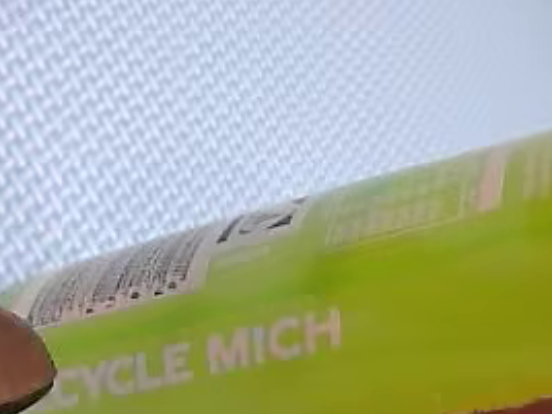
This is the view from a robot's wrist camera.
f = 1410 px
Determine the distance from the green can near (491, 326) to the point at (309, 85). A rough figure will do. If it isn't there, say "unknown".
Approximately 20 cm.
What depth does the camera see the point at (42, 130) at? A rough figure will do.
Approximately 26 cm.
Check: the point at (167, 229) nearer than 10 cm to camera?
Nope.
